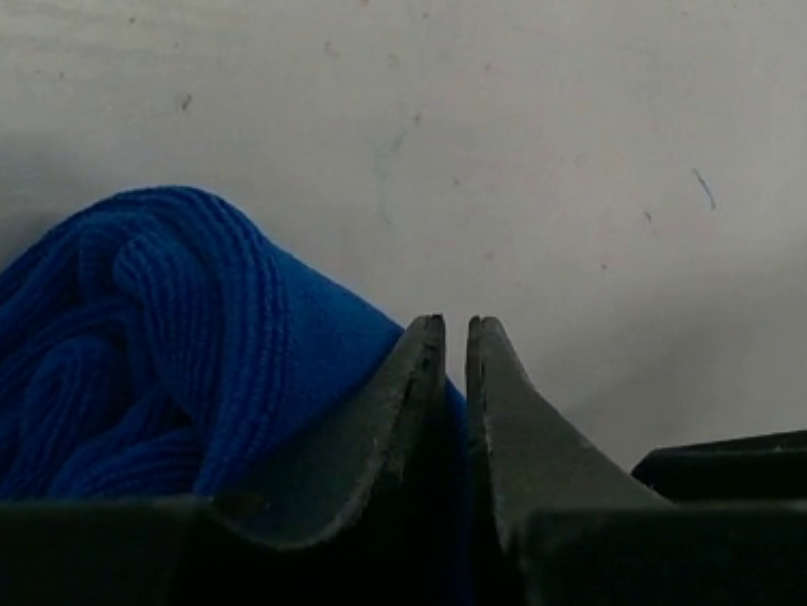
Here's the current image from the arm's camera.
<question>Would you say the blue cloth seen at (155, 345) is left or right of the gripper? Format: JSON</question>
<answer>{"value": "left"}</answer>
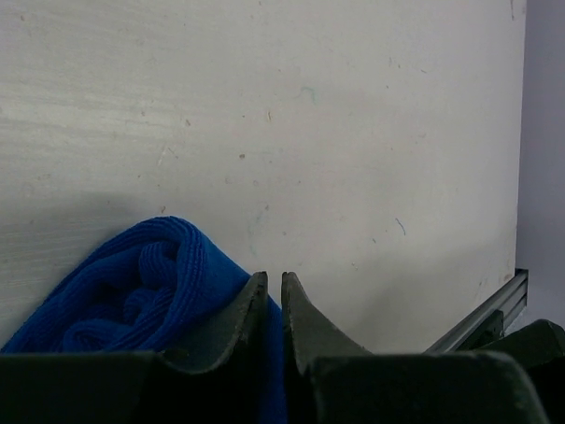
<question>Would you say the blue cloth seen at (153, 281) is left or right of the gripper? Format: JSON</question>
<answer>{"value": "left"}</answer>
